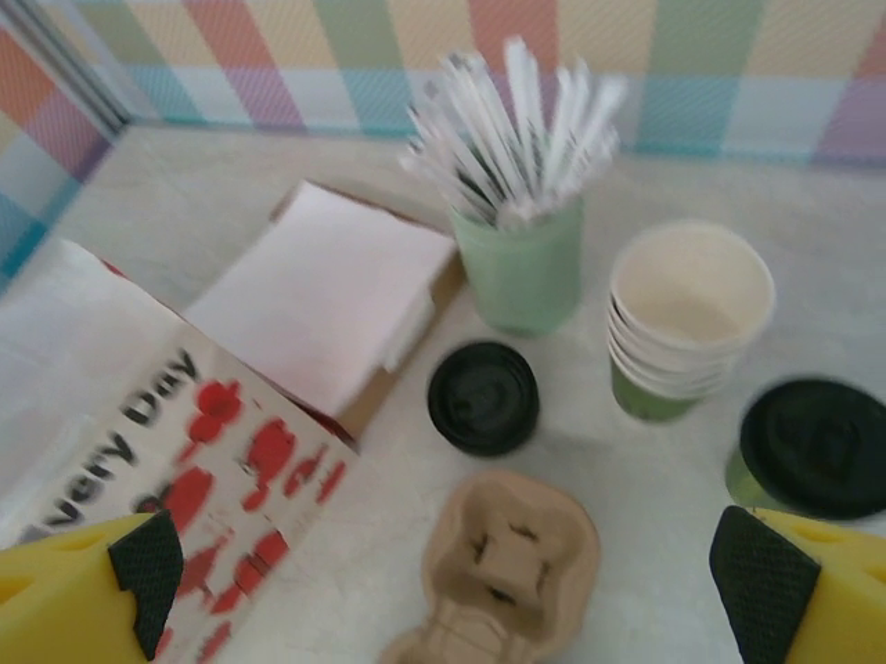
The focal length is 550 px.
The estimated width of the black lid at (485, 390) is 3.5 in.
Along the camera's viewing axis, the black lid at (485, 390) is 17.8 in out.
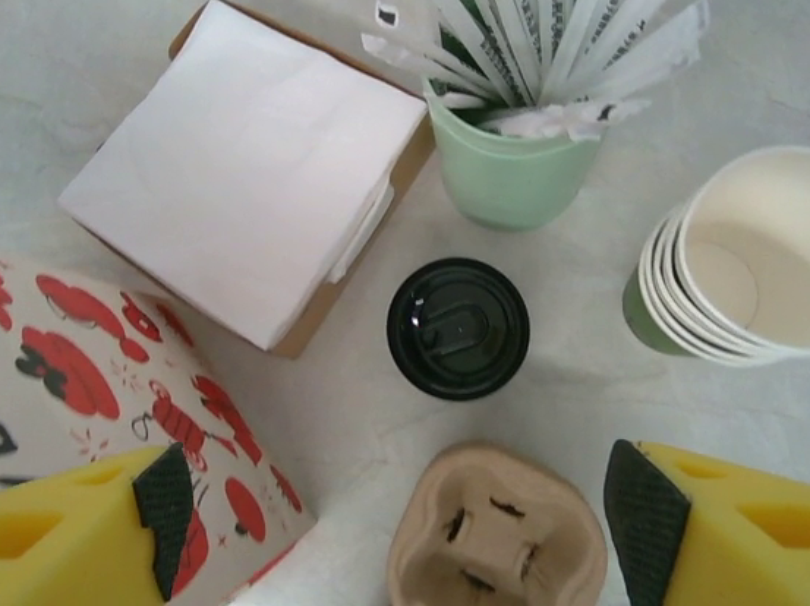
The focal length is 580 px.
The estimated width of the black-lidded green takeout coffee at (457, 316) is 3.5 in.
Along the camera's viewing axis, the black-lidded green takeout coffee at (457, 316) is 14.8 in out.
